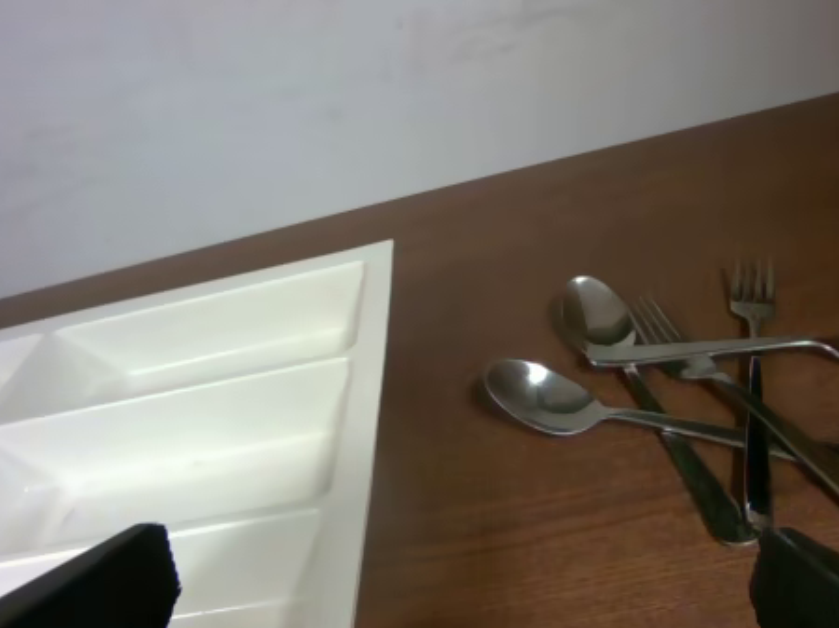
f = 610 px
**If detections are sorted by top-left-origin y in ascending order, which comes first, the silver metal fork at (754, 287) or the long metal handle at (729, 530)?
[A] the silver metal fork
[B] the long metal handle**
[A] the silver metal fork

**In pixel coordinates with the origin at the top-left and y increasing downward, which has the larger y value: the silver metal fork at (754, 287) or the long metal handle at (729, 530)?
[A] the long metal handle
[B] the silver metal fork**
[A] the long metal handle

